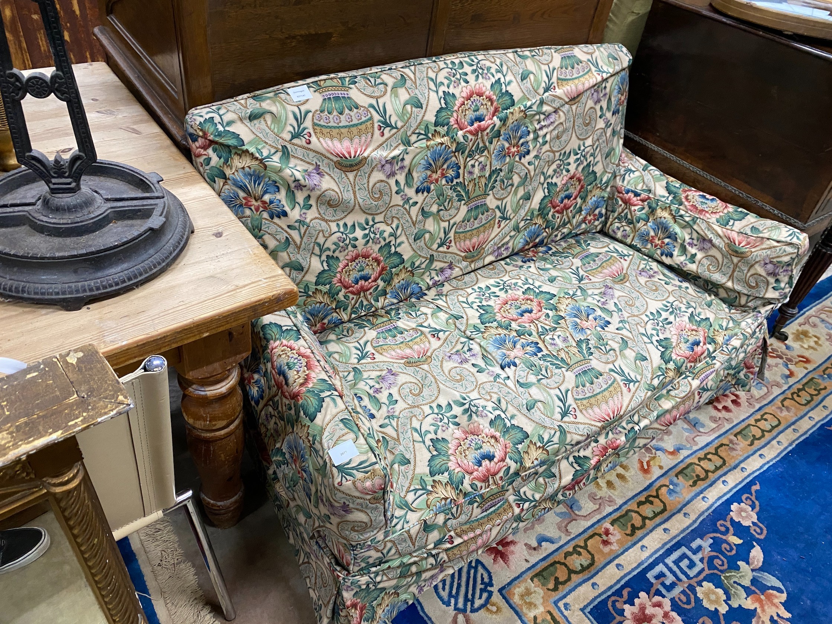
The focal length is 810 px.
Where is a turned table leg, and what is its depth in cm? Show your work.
Location: (216, 418)
Endpoints: (213, 334), (220, 527)
Size in the image = sqrt((220 - 213)^2 + (527 - 334)^2) = 193 px
Actual size: about 44.6 cm
Distance from the camera = focal length * actual size / size in the image = 810 * 44.6 / 193 = 187.2 cm
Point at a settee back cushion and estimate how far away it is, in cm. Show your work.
Location: (415, 168)
Endpoints: (229, 205), (621, 125)
Size in the image = sqrt((621 - 229)^2 + (205 - 125)^2) = 400 px
Actual size: about 110.2 cm
Distance from the camera = focal length * actual size / size in the image = 810 * 110.2 / 400 = 223.2 cm
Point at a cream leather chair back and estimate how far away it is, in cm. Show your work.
Location: (134, 453)
Endpoints: (122, 536), (150, 357)
Size in the image = sqrt((150 - 122)^2 + (536 - 357)^2) = 181 px
Actual size: about 33.9 cm
Distance from the camera = focal length * actual size / size in the image = 810 * 33.9 / 181 = 151.7 cm
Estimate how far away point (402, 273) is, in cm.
232.8
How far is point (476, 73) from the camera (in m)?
2.274
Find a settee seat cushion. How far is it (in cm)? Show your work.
Location: (533, 373)
Endpoints: (370, 423), (756, 313)
Size in the image = sqrt((756 - 370)^2 + (423 - 313)^2) = 401 px
Actual size: about 111.7 cm
Distance from the camera = focal length * actual size / size in the image = 810 * 111.7 / 401 = 225.6 cm
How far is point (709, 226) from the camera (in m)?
2.594
